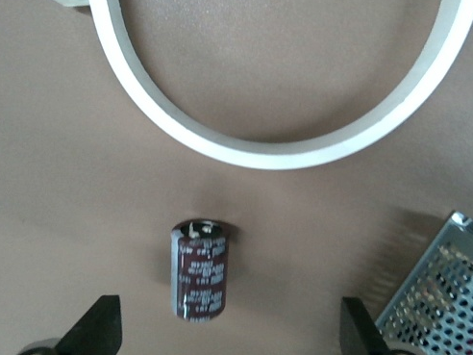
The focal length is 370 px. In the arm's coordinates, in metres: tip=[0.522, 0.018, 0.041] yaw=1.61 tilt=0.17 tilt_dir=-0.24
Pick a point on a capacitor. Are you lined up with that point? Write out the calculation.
Capacitor: pixel (200, 239)
Spot straight below the gripper: (239, 263)
Error right in the image ≈ -0.017 m
Error up in the image ≈ 0.025 m
Image right, in the arm's axes = (cos(yaw), sin(yaw)) = (cos(1.61), sin(1.61)) = (-0.039, 0.999)
Image up, in the arm's axes = (-sin(yaw), cos(yaw)) = (-0.999, -0.039)
Move = error right × image right + error up × image up = -0.017 × (-0.039, 0.999) + 0.025 × (-0.999, -0.039) = (-0.024, -0.018) m
Target = tip + move = (0.522, 0.018) + (-0.024, -0.018) = (0.498, 0.000) m
Distance to move = √((-0.024)² + (-0.018)²) = 0.030 m
Lined up (within 0.02 m)? 0.030 ≥ 0.02, so no
